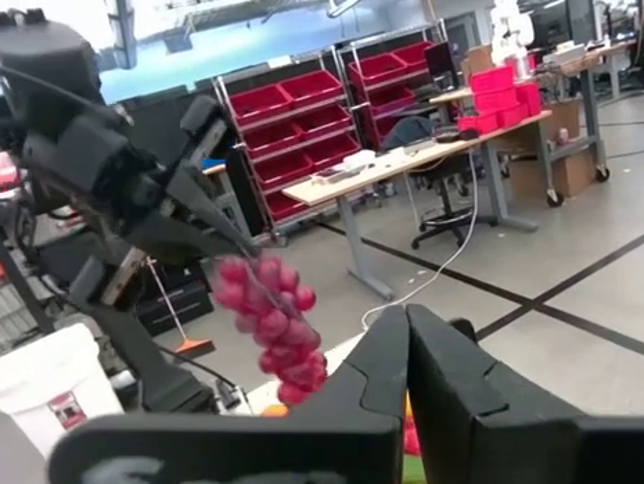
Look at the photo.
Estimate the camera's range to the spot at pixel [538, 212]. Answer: 3.25m
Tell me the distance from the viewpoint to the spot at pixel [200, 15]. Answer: 4.60m
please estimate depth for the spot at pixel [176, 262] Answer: 0.36m
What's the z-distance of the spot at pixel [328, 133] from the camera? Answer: 4.48m
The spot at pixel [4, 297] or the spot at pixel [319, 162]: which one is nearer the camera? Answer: The spot at pixel [4, 297]
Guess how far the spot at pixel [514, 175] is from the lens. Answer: 3.58m
